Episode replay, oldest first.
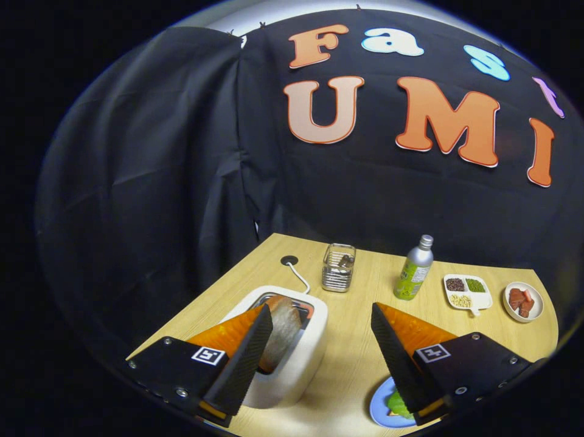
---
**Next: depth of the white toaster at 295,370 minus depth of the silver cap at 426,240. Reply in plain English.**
I'd say -20.0cm.

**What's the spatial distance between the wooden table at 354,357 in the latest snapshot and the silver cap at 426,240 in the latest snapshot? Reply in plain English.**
They're about 31.2cm apart.

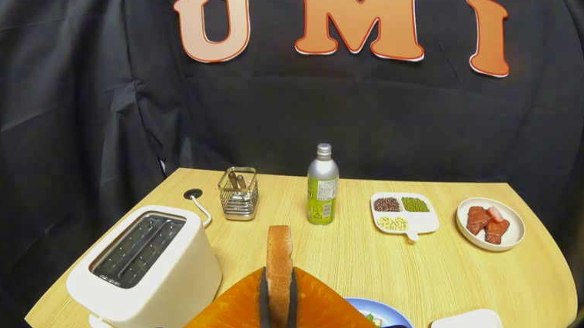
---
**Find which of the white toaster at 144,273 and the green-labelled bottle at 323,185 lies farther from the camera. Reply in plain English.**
I think the green-labelled bottle.

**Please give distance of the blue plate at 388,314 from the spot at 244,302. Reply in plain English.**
About 30.6cm apart.

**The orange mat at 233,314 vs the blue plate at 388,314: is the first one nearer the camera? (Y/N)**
Y.

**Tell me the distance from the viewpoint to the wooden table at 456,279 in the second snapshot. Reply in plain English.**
Estimated at 34.8cm.

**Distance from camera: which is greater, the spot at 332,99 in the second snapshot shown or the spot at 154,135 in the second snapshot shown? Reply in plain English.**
The spot at 154,135 in the second snapshot shown, it's more distant.

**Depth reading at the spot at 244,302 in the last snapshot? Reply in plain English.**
The spot at 244,302 in the last snapshot sits about 9.8cm away.

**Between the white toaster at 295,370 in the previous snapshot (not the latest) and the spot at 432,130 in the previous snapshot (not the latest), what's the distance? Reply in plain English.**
I get 72.5cm.

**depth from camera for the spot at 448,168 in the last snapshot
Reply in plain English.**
Roughly 71.7cm from the viewpoint.

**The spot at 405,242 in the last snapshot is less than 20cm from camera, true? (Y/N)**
N.

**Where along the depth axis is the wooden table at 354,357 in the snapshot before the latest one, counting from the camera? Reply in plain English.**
I'd say 27.0cm.

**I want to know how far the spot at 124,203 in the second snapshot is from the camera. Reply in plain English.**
The depth is 84.3cm.

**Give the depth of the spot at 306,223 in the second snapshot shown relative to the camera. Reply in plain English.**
Maybe 55.2cm.

